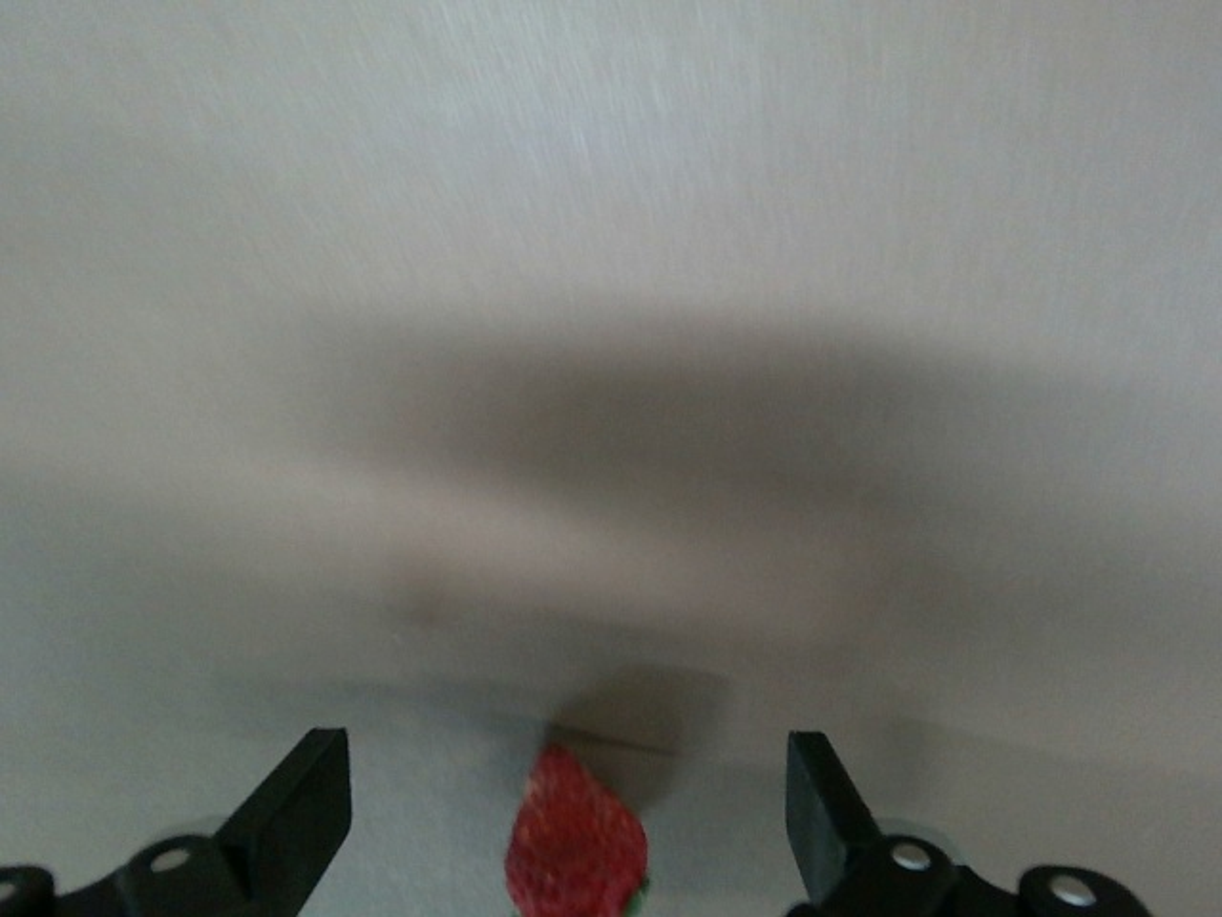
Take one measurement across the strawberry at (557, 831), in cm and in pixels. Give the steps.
Real size ≈ 2.7 cm
Edges: (512, 831), (642, 831)
Size in the image = 642 - 512 = 130 px
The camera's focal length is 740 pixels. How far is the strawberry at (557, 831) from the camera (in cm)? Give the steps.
Distance = focal length · real size / size in the image = 740 · 2.7 / 130 = 15.4 cm
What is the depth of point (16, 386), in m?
0.147
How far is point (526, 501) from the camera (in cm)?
15.0
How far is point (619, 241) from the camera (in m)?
0.134
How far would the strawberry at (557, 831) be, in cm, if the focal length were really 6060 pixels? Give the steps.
Distance = focal length · real size / size in the image = 6060 · 2.7 / 130 = 125.9 cm
